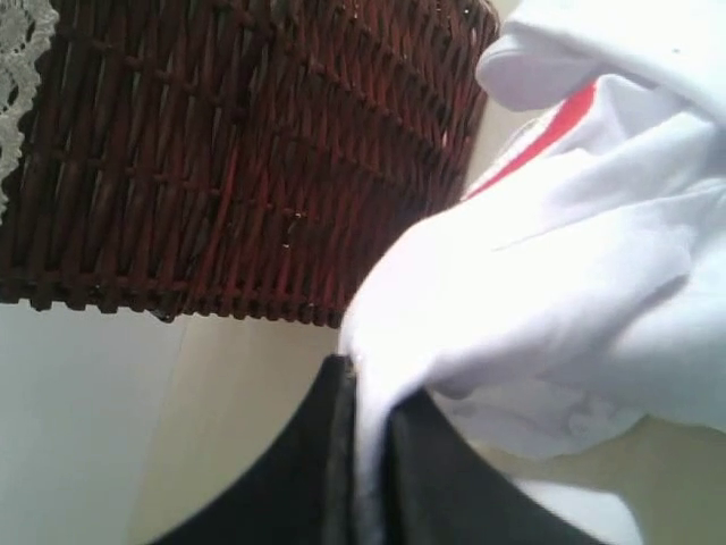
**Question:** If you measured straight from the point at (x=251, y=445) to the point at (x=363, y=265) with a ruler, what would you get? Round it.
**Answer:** about 28 cm

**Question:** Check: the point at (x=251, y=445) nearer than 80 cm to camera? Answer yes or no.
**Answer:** yes

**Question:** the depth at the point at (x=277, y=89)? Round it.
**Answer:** about 28 cm

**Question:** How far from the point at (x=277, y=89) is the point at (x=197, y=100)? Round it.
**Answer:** about 4 cm

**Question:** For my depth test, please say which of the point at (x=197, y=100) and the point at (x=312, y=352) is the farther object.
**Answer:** the point at (x=312, y=352)

